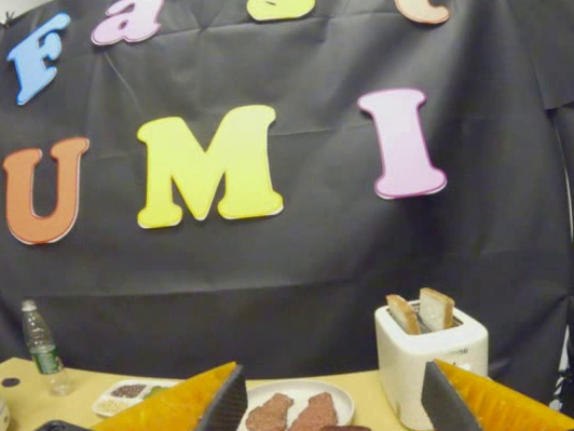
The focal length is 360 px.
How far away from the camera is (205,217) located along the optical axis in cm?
80.7

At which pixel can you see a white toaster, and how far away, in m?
(402,360), 0.384 m

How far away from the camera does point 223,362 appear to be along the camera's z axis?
0.77 m

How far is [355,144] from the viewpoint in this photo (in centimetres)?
77.7

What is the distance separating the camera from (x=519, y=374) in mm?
709

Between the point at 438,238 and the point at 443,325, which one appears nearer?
the point at 443,325

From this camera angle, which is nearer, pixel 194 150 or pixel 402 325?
pixel 402 325

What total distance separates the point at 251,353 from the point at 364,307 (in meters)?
0.30

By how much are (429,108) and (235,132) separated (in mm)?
475

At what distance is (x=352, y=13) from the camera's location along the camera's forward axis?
80.5 centimetres

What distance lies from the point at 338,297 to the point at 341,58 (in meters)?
0.67

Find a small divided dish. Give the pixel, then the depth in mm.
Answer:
[125, 394], 543 mm

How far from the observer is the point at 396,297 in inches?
19.59

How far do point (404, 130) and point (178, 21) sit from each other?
2.442ft

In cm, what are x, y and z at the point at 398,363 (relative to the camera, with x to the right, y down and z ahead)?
(14.1, 21.8, 39.6)

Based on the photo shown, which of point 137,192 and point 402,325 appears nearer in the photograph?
point 402,325

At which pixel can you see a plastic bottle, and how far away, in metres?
[43,345], 0.521 metres

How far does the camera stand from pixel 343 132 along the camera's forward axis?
0.78 metres

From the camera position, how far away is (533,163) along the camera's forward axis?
707 millimetres

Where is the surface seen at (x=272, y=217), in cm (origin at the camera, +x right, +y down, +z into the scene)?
(-3.4, 0.5, 79.0)
